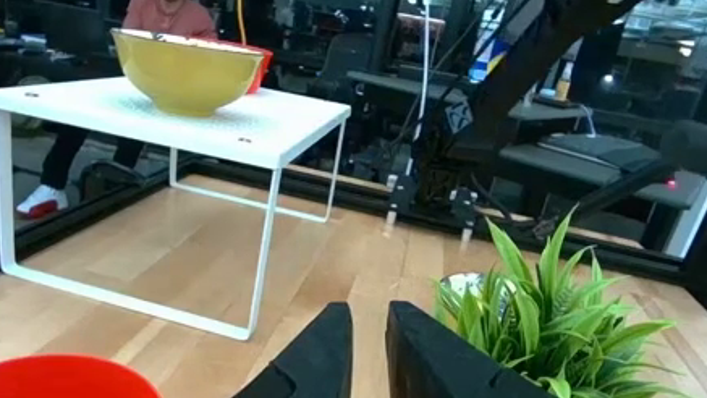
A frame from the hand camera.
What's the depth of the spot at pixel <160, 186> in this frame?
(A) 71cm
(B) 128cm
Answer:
A
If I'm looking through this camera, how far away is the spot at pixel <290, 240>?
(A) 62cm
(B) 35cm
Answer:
A
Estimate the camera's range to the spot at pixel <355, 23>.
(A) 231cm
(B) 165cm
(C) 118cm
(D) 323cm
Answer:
D
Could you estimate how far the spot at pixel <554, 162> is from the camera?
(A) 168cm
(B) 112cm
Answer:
B
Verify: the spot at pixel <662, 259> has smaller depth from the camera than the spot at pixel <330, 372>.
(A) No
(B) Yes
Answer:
A
